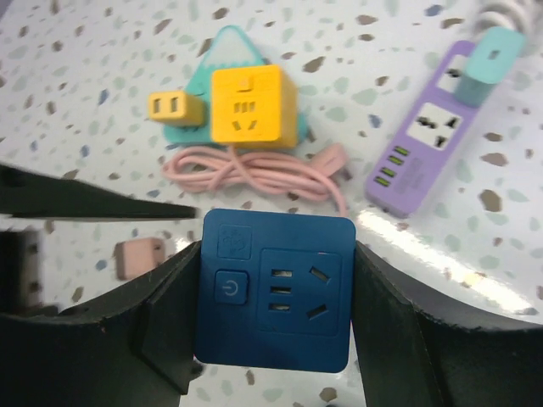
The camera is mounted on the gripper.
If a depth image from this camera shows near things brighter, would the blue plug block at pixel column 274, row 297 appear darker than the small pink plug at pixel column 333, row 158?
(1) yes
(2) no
(2)
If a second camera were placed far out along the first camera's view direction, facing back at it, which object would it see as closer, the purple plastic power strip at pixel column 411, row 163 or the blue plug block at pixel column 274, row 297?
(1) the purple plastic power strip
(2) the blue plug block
(1)
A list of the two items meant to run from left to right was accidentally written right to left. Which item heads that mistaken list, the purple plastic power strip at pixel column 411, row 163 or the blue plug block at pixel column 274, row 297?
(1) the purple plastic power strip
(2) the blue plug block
(1)
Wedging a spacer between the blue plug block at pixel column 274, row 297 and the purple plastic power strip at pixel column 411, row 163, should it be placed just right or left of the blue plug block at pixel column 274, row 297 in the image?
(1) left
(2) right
(2)
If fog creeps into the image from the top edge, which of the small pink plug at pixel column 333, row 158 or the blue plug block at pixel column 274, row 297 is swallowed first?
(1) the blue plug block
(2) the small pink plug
(2)
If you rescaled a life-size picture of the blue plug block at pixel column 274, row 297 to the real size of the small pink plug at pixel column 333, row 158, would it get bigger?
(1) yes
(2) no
(2)
